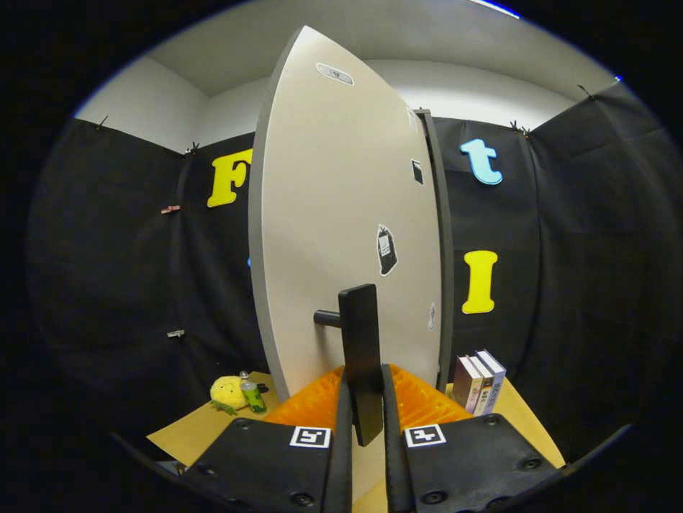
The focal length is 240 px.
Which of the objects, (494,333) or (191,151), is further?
(191,151)

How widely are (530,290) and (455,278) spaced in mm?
392

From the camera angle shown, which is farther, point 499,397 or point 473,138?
point 473,138

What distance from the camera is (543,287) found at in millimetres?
746

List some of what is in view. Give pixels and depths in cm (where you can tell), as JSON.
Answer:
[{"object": "desk", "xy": [190, 430]}, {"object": "door", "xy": [341, 228]}, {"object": "yellow plush toy", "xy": [227, 393], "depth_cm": 59.9}]

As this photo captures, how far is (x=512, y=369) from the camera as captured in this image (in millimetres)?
785

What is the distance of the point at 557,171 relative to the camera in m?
0.635

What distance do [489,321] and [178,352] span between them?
148.7cm

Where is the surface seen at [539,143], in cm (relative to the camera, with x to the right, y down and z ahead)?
(92.5, -66.2, 70.1)

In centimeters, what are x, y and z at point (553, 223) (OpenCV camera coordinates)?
(89.6, -18.0, 70.1)

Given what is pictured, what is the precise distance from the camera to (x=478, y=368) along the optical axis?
1.523 ft

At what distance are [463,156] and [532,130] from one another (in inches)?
20.11

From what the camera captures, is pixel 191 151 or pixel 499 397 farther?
pixel 191 151

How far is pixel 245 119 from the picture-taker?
40.40 inches

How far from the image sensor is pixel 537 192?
76.8 cm

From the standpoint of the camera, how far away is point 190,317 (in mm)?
977

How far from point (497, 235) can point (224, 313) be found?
1245 millimetres

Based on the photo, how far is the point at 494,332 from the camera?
0.804 m
